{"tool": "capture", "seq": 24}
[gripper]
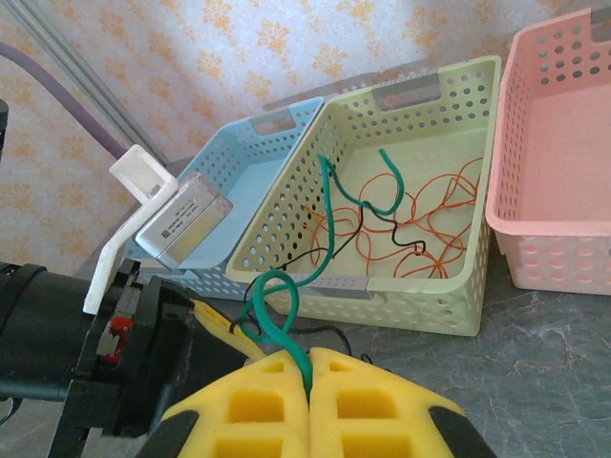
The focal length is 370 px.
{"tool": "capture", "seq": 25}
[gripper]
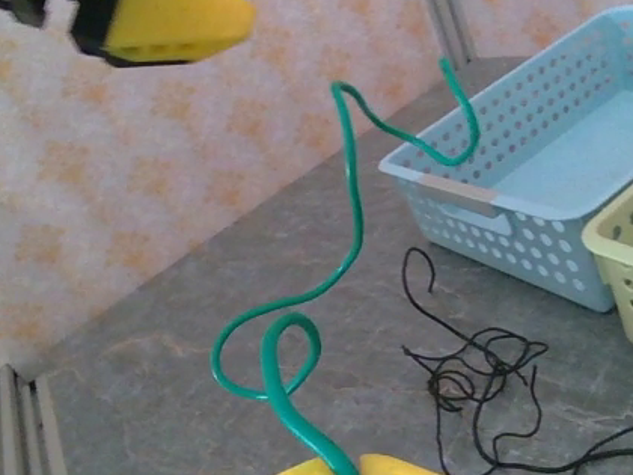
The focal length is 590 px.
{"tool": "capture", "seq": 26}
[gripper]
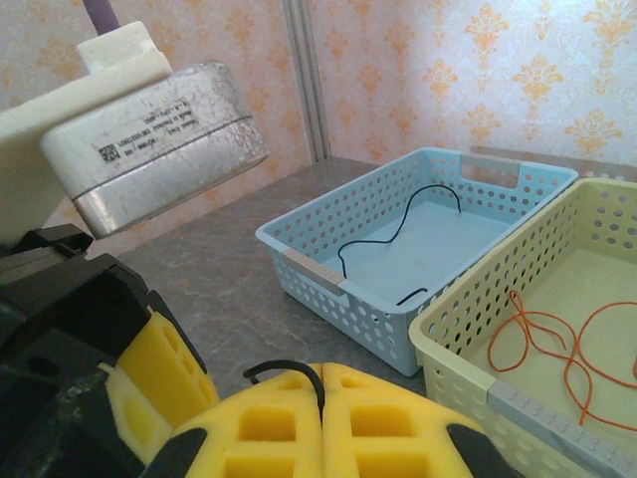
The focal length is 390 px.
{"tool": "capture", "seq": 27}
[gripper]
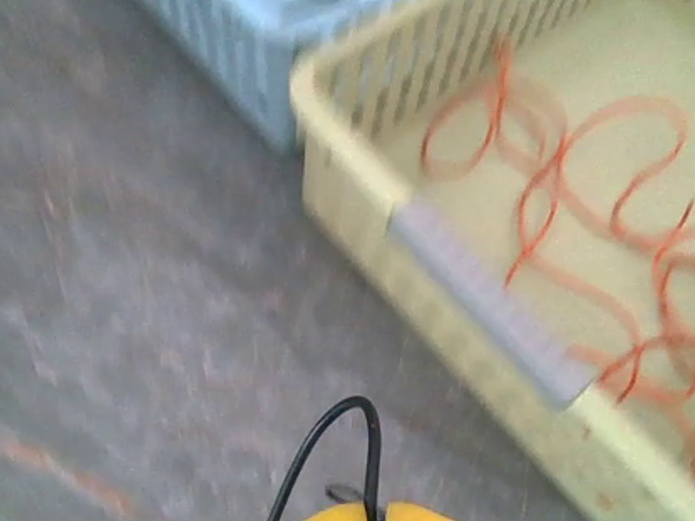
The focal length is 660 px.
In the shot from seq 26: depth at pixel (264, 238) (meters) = 0.398
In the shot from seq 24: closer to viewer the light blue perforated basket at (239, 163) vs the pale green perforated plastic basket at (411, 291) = pale green perforated plastic basket
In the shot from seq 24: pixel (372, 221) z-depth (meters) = 0.409
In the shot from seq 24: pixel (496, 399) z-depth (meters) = 0.242
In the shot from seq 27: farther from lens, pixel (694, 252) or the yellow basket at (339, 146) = pixel (694, 252)
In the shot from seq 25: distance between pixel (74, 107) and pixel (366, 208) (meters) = 0.339
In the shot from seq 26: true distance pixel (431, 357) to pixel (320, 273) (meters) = 0.121
